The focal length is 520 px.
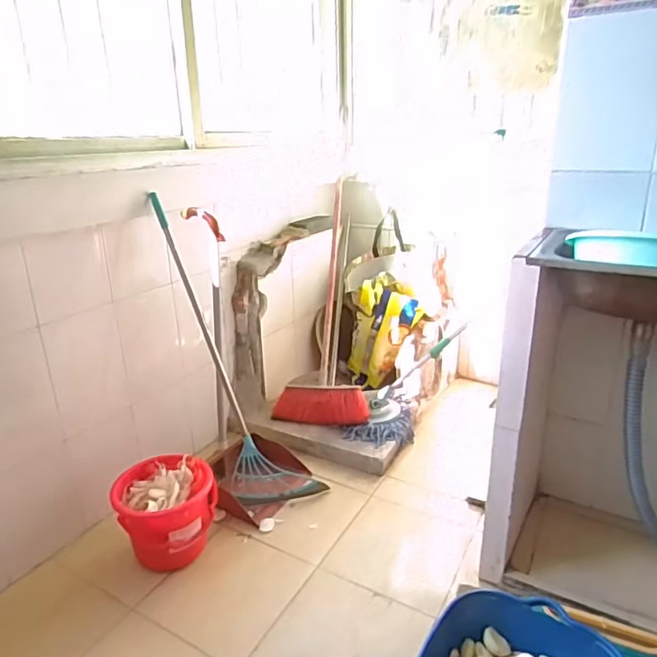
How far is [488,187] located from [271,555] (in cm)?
156.0

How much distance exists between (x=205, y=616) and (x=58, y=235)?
35.68 inches

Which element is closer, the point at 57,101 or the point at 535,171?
the point at 57,101

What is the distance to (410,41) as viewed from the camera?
1.996 metres

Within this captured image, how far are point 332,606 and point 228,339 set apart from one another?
93.1cm

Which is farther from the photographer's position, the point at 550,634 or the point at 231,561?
the point at 231,561

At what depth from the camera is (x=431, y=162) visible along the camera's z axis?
2182mm

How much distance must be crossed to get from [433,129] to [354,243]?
0.558 meters

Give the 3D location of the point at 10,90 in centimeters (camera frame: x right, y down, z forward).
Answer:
(-71.5, -53.6, 117.7)

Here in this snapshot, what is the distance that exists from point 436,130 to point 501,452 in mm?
1477

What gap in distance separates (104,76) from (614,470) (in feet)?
5.288

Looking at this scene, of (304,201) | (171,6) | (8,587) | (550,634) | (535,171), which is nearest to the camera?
(550,634)

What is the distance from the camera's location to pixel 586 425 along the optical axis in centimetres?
133.2

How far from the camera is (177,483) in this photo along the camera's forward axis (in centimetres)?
127.3

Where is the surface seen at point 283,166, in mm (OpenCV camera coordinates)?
(-183, -656, 2115)

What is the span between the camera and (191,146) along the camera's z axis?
4.810 ft

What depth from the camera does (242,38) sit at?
2062mm

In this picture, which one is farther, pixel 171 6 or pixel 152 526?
pixel 171 6

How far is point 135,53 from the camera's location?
1.371 meters

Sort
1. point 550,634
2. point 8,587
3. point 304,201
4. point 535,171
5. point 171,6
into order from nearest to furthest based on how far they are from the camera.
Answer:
point 550,634 → point 8,587 → point 171,6 → point 535,171 → point 304,201

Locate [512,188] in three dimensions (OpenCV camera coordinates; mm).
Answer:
(697, -530, 1984)

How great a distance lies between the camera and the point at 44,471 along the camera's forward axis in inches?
49.64

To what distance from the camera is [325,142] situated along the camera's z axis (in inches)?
83.12
